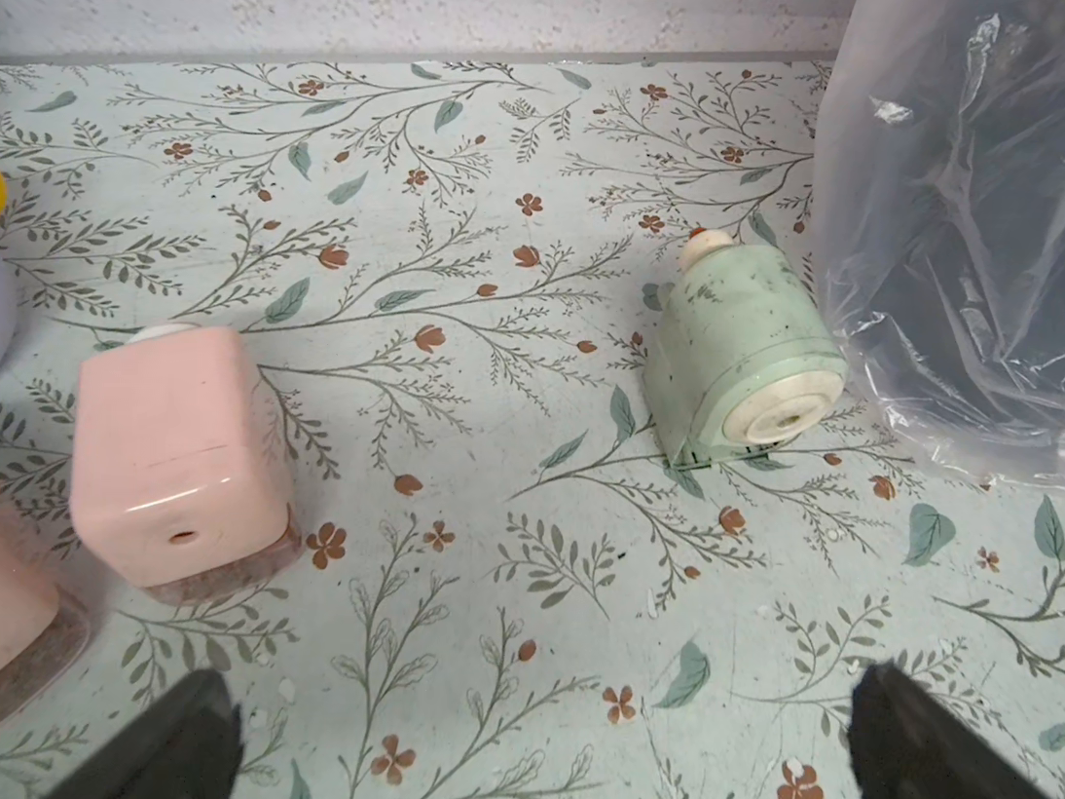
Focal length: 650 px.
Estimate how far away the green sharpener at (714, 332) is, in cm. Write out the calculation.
Real size ≈ 7.4 cm
Opposite edges: (682, 271), (774, 445)
Apparent size = sqrt((774 - 682)^2 + (445 - 271)^2) = 197 px
Distance = focal length * real size / apparent size = 650 * 7.4 / 197 = 24.4 cm
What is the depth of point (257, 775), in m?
0.222
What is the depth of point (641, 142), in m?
0.427
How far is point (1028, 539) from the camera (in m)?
0.292
